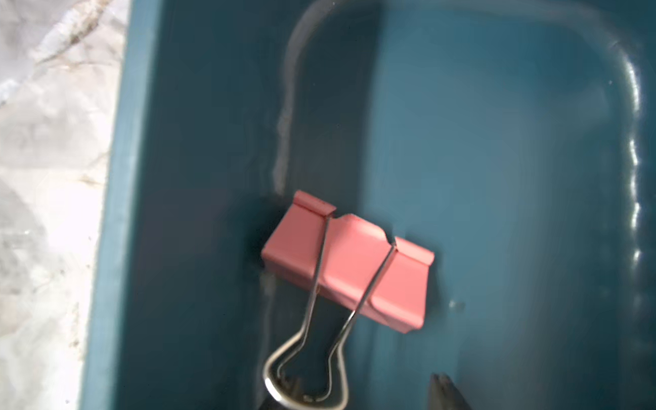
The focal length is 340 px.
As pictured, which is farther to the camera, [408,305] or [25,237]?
[25,237]

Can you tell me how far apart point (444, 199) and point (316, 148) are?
0.162 ft

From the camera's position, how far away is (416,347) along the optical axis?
0.388ft

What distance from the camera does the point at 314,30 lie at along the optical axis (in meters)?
0.123

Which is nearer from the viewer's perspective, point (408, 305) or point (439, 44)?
point (408, 305)

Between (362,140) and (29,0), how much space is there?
0.128m

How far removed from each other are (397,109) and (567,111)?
0.066 m

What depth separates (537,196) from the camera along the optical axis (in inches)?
4.69

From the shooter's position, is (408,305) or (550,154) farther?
(550,154)

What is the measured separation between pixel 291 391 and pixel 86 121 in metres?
0.111

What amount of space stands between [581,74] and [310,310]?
130 millimetres

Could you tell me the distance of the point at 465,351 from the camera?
0.386 ft

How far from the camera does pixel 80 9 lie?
0.132 metres

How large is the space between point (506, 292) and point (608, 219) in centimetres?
4.8

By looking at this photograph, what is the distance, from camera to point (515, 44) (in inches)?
4.79

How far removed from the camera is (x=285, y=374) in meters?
0.113

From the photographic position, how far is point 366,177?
122 mm

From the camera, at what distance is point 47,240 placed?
12.8cm

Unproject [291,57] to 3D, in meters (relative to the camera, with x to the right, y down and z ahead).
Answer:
(-0.012, -0.048, 0.120)

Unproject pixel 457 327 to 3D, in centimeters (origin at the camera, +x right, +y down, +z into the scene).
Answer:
(4.7, 4.1, 11.8)

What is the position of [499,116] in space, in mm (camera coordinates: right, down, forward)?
(65, -31, 121)
